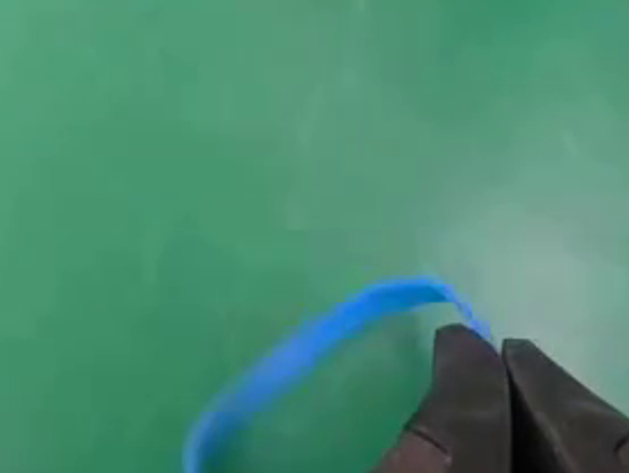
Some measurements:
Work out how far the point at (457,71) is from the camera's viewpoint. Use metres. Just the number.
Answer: 0.146
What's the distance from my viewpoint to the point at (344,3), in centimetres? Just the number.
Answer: 15.0
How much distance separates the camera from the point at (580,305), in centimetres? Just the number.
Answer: 13.3
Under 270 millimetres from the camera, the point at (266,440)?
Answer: Yep.
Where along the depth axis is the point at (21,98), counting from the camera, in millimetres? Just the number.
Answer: 145
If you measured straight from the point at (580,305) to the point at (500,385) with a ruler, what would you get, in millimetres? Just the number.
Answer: 56
